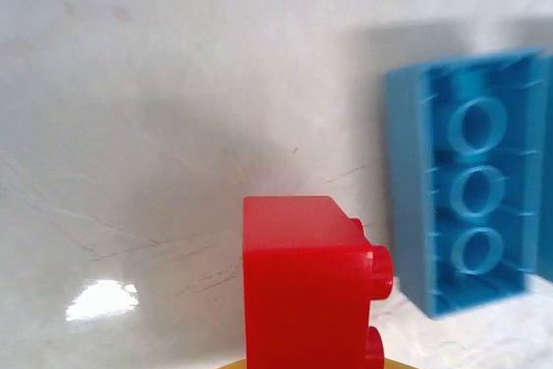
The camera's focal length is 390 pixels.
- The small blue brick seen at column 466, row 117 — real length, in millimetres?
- Roughly 62 millimetres at its longest.
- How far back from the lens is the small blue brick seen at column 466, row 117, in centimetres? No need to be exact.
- I'd estimate 9 centimetres.
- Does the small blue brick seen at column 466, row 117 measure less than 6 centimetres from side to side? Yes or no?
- Yes.
